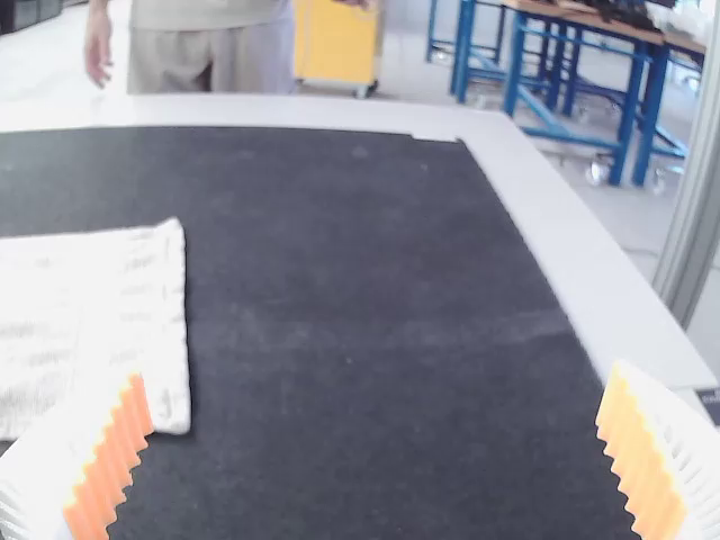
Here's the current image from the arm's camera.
The camera sees the spot at pixel column 62, row 51 at a depth of 496.0 cm.
The camera sees the spot at pixel column 321, row 459 at a depth of 34.8 cm.
The camera sees the spot at pixel column 287, row 208 at a depth of 63.8 cm.
The camera sees the spot at pixel column 144, row 140 at a depth of 80.3 cm.
The camera sees the spot at pixel column 654, row 113 at a depth of 289.5 cm.
The camera sees the spot at pixel column 497, row 412 at a depth of 39.6 cm.
The spot at pixel column 613, row 21 sits 255.9 cm from the camera.
A straight line from the spot at pixel column 613, row 21 to the spot at pixel column 144, row 140 would be 256.0 cm long.
